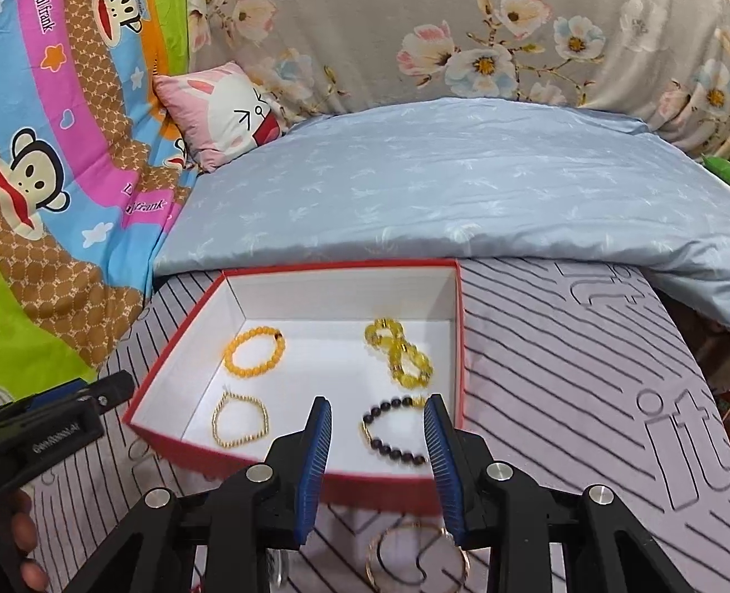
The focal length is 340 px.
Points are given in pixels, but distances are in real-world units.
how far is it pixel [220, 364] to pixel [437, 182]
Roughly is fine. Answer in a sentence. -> It comes to 0.39 metres.
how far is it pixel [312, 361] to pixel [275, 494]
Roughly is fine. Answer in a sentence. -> It comes to 0.23 metres.
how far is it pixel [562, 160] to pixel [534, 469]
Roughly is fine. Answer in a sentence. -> It comes to 0.58 metres.
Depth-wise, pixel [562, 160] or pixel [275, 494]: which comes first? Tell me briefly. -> Going with pixel [275, 494].
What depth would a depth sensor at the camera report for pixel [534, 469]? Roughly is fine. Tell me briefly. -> Somewhere near 0.19 metres.
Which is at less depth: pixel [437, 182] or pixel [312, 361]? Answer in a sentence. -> Pixel [312, 361] is in front.
